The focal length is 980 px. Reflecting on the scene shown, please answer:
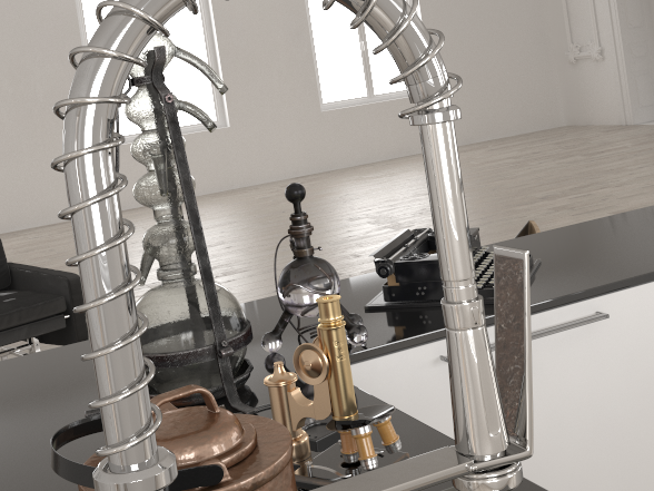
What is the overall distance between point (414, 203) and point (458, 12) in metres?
5.64

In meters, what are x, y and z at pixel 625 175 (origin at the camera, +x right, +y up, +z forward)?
(2.80, 0.66, 9.37)

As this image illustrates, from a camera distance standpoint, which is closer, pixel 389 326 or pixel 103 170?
pixel 103 170

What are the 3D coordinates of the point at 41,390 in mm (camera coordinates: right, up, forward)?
(-533, -267, 1872)

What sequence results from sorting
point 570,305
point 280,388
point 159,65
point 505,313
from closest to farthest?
point 505,313
point 280,388
point 159,65
point 570,305

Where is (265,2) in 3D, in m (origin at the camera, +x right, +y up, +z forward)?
(-0.83, 3.25, 12.95)

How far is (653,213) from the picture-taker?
2714mm

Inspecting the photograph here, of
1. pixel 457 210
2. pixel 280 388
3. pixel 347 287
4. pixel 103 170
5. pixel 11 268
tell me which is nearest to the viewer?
pixel 103 170

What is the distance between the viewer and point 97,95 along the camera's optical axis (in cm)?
36

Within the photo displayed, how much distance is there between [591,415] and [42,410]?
1.07 m

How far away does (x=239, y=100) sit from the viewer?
42.5 ft

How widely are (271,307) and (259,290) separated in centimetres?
445

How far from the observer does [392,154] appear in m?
14.0

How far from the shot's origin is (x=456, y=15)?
14.2m

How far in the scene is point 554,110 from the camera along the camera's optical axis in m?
15.1

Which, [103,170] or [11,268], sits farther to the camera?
[11,268]

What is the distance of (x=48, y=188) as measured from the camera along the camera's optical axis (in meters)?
12.0

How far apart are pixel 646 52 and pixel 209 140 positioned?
626 cm

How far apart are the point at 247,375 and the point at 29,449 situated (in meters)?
0.36

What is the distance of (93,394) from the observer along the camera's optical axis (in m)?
1.80

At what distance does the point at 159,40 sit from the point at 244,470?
0.99 metres

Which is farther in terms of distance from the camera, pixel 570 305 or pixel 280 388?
pixel 570 305

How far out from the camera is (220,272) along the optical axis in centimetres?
750
